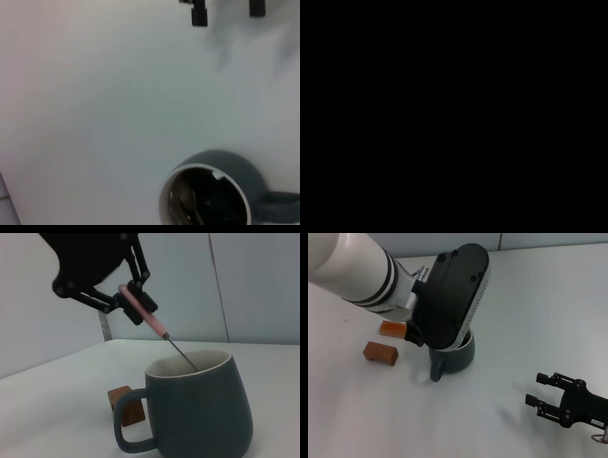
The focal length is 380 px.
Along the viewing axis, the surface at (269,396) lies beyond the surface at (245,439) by 4.8 in.
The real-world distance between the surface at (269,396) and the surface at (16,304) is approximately 25.1 in.
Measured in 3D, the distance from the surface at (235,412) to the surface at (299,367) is 9.6 in.
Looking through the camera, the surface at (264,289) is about 24.9 in away.
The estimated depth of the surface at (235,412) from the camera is 12.6 in.
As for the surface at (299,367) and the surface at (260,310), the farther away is the surface at (260,310).
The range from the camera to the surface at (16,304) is 34.5 in.
